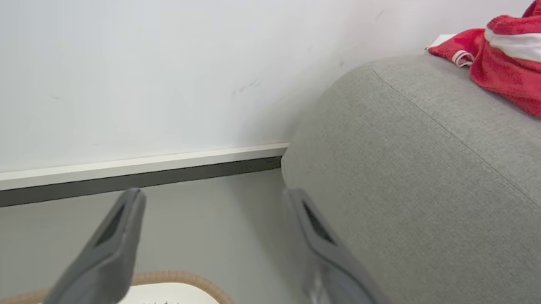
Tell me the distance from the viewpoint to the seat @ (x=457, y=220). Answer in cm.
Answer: approx. 38.6 cm
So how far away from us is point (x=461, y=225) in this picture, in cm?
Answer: approx. 38.3 cm
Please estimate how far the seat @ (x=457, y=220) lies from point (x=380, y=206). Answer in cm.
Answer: approx. 8.6 cm
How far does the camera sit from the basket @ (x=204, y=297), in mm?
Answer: approx. 360 mm
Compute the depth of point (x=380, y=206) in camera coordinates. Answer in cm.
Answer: approx. 45.1 cm
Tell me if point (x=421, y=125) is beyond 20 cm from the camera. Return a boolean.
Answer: true
